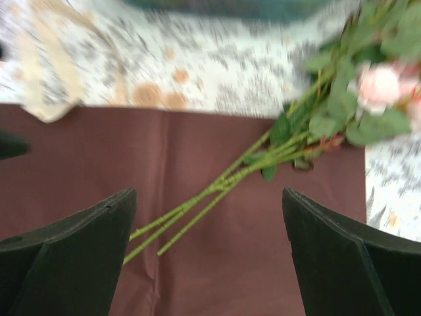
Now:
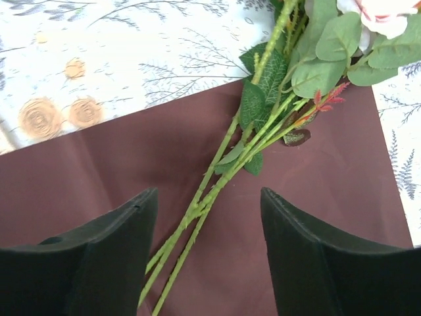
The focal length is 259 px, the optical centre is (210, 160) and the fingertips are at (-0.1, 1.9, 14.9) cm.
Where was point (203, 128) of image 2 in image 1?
[244, 137]
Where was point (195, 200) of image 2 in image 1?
[223, 174]
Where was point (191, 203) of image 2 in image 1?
[221, 175]
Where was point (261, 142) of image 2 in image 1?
[279, 155]
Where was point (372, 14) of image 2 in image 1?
[366, 97]
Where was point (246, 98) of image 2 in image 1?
[278, 123]
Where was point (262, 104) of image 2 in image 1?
[287, 131]
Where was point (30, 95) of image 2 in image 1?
[147, 80]
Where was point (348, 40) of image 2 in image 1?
[348, 107]
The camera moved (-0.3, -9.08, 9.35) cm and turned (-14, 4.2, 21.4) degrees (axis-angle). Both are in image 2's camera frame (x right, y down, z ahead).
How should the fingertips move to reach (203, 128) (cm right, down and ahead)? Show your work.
Same point in image 1: (244, 137)
Lens distortion: small
Corrected for the turn = (244, 137) rotated by (14, -4.2, -21.4) degrees = (203, 64)
Parallax in y = 64 - 128 = -64 px
Pixels from centre = 64 - 160 = -96 px
Depth = (focal length * move down - pixels from centre * move ahead) / parallax = (259 * (-9.08) - (-96) * 9.35) / (-64) = (-2351.72 - (-897.6)) / (-64) = -1454.12 / (-64) = 22.7 cm
Right of the camera = (x - centre x) * depth / focal length = (203 - 210) * 22.7 / 259 = -0.6 cm
Down from the camera = (y - centre y) * depth / focal length = (128 - 160) * 22.7 / 259 = -2.8 cm
From the fingertips = (right, down, depth) - fingertips = (-0.6, -2.8, 22.7) - (-0.1, 1.9, 14.9) = (-0.5, -4.7, 7.8) cm
Would the fingertips close on that exact spot? no
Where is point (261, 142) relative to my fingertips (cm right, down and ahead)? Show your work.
Same point in image 1: (279, 155)
Lens distortion: small
Corrected for the turn = (279, 155) rotated by (14, -4.2, -21.4) degrees = (243, 70)
Parallax in y = 70 - 142 = -72 px
Pixels from centre = 70 - 160 = -90 px
Depth = (focal length * move down - pixels from centre * move ahead) / parallax = (259 * (-9.08) - (-90) * 9.35) / (-72) = (-2351.72 - (-841.5)) / (-72) = -1510.22 / (-72) = 21.0 cm
Right of the camera = (x - centre x) * depth / focal length = (261 - 210) * 21.0 / 259 = 4.1 cm
Down from the camera = (y - centre y) * depth / focal length = (142 - 160) * 21.0 / 259 = -1.5 cm
From the fingertips = (right, down, depth) - fingertips = (4.1, -1.5, 21.0) - (-0.1, 1.9, 14.9) = (4.2, -3.4, 6.1) cm
Would the fingertips close on that exact spot? no
